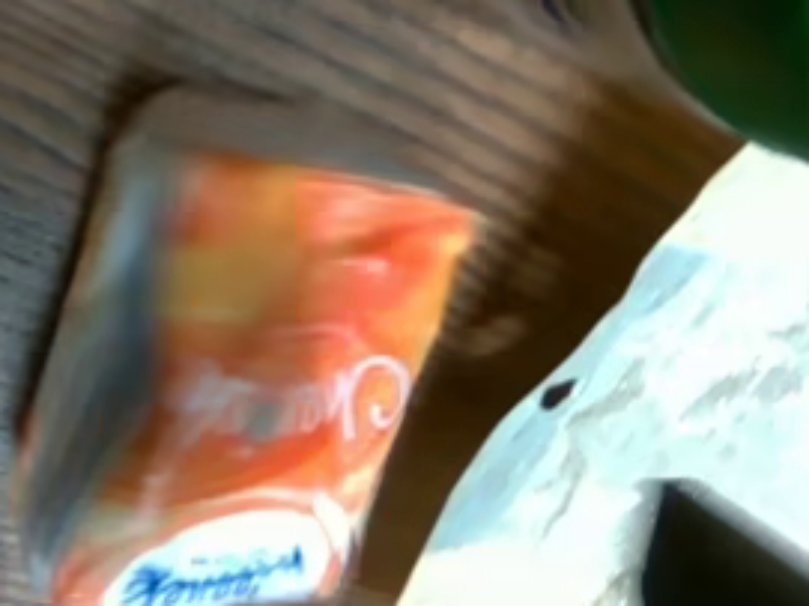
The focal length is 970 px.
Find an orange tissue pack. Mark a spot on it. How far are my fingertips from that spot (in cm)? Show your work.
Where the fingertips would meet: at (288, 522), depth ≈ 9.5 cm
Orange tissue pack: at (273, 246), depth ≈ 12.0 cm
Forward = object depth - fingertip depth = 12.0 - 9.5 = 2.5 cm
Right of the fingertips ≈ -0.2 cm
Down from the fingertips ≈ -2.5 cm
Total distance = √(forward² + right² + down²) = √(2.5² + (-0.2)² + (-2.5)²) = 3.5 cm
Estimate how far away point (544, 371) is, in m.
0.187
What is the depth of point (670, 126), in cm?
17.2
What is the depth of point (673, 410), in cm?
17.4
